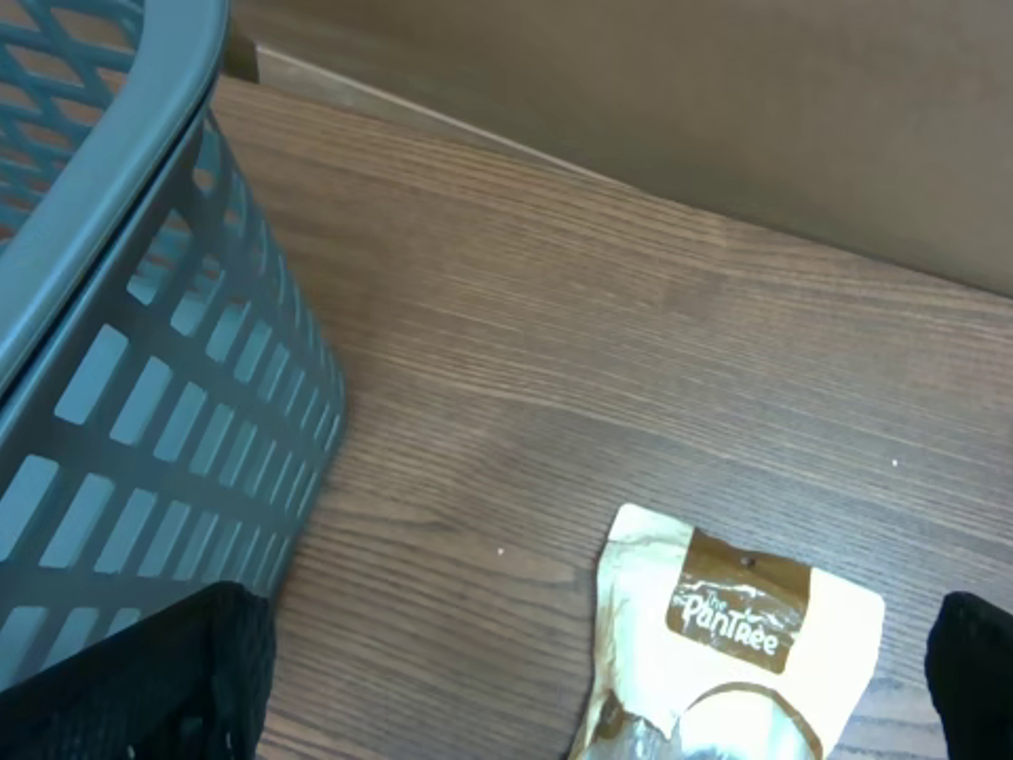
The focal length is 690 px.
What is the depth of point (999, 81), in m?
0.333
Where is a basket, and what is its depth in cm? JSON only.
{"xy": [129, 378], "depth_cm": 18.7}
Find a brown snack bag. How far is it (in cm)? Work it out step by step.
Location: (739, 634)
Endpoints: (596, 631), (871, 670)
Apparent span = sqrt((871 - 596)^2 + (670 - 631)^2) = 278 px
Real span ≈ 14.8 cm
Distance = focal length * real span / apparent span = 690 * 14.8 / 278 = 36.7 cm
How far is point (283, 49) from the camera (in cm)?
54.8
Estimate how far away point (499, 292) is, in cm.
45.4
